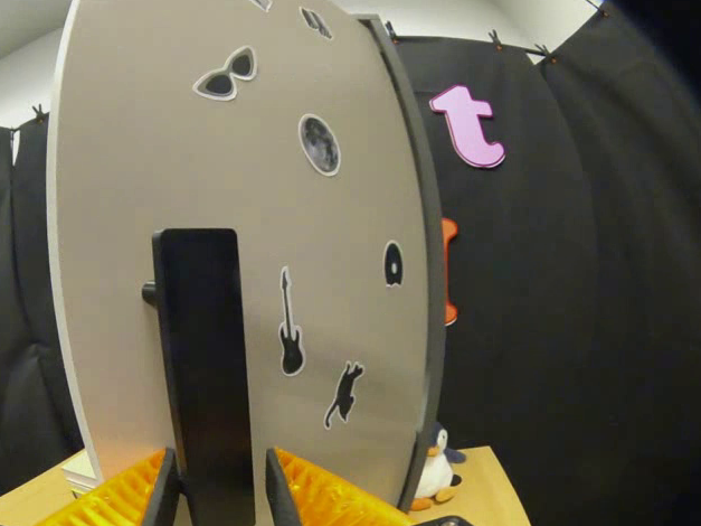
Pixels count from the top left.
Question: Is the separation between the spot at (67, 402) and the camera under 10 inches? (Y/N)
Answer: N

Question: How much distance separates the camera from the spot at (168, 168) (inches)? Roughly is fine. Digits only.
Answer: 5

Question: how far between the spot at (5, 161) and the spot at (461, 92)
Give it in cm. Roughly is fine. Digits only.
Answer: 147

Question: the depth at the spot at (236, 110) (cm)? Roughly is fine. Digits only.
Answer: 18

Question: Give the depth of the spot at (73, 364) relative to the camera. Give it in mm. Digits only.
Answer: 93

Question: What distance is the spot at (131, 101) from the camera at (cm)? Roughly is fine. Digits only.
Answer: 12

